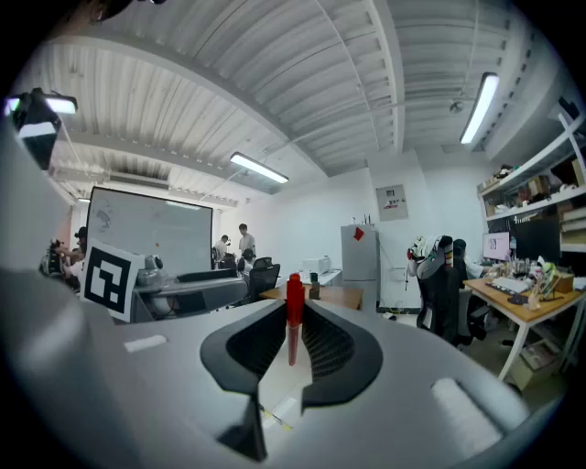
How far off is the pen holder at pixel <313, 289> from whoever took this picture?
1.21 metres
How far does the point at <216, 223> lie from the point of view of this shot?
5.30 metres
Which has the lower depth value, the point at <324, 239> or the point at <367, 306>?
the point at <367, 306>
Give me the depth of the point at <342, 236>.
2.01 metres
